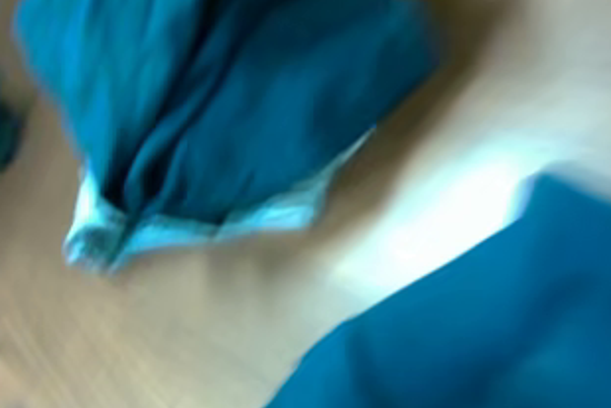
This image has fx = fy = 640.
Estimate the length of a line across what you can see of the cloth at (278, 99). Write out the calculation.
True span: about 21.1 cm
Opposite edges: (54, 99), (401, 99)
Span in pixels = 401 - 54 = 347 px
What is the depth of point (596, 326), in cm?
22.3
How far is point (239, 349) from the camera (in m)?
0.410
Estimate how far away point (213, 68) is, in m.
0.350
